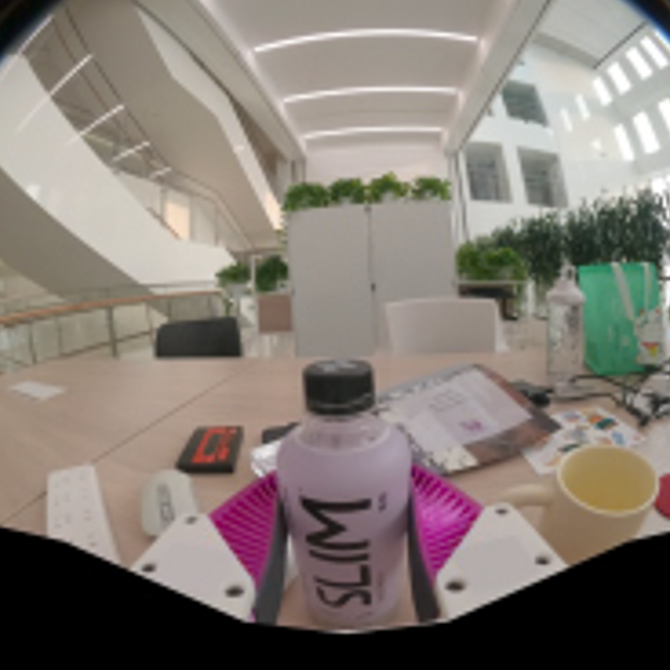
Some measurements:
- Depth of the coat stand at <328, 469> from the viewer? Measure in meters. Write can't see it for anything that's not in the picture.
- can't see it
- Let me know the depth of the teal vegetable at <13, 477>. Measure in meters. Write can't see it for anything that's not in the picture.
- can't see it
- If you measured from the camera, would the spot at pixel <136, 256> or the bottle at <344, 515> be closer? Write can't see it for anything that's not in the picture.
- The bottle at <344, 515>
